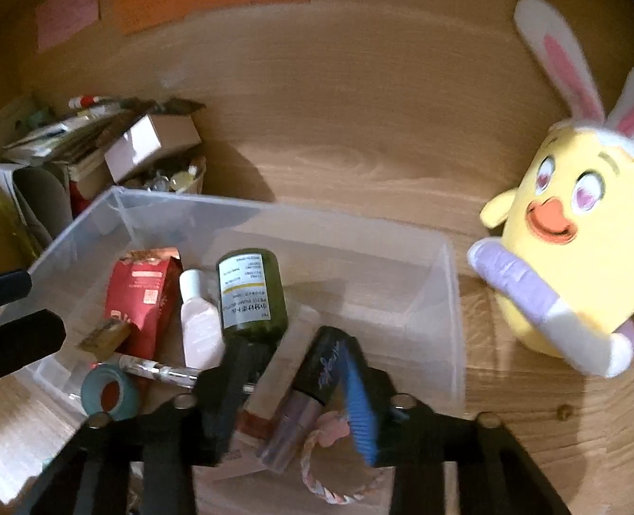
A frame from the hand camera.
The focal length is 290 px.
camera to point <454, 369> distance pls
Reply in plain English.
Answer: Point <454, 369> sits 4.1 in from the camera.
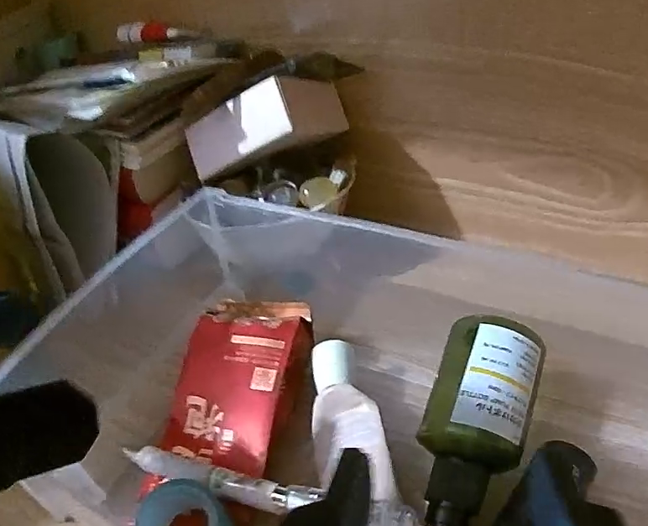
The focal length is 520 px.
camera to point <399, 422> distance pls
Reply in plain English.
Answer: Point <399, 422> sits 8.8 in from the camera.
